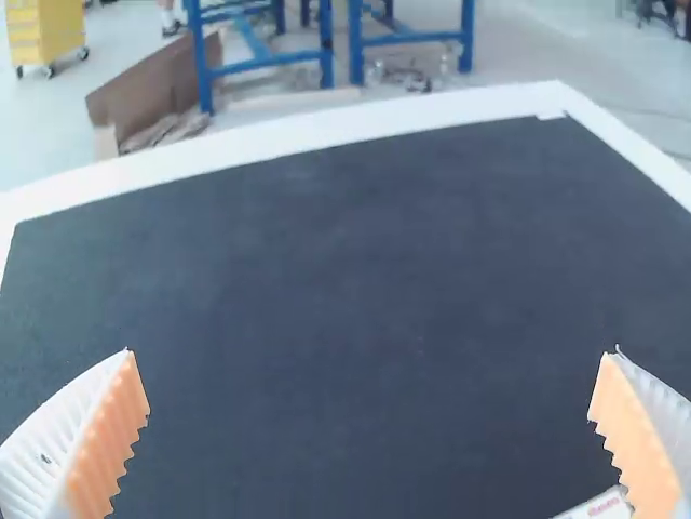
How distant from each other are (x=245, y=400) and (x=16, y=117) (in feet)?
12.626

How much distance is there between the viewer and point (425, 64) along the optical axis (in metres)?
3.393

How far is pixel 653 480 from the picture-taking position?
0.304 ft

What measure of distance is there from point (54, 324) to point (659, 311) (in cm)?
70.0

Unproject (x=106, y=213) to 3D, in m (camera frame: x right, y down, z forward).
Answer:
(-0.388, -0.083, 0.789)

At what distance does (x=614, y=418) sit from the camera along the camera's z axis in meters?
0.115

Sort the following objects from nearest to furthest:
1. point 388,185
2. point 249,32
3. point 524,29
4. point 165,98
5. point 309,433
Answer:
point 309,433
point 388,185
point 165,98
point 249,32
point 524,29

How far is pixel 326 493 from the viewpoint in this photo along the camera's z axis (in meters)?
0.452

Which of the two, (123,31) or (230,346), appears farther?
(123,31)

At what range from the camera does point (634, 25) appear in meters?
4.873

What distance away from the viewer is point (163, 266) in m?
0.689

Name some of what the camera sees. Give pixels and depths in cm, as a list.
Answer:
- white table [325,130]: 97.1 cm

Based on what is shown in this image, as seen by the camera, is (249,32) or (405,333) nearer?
(405,333)

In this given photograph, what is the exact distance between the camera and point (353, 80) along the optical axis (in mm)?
2993

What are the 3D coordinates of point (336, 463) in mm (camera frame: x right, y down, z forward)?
(-30, 161, 477)

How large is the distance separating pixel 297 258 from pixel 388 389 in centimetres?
22.5

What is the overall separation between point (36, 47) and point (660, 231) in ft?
15.558

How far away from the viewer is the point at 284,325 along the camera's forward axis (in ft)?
2.000
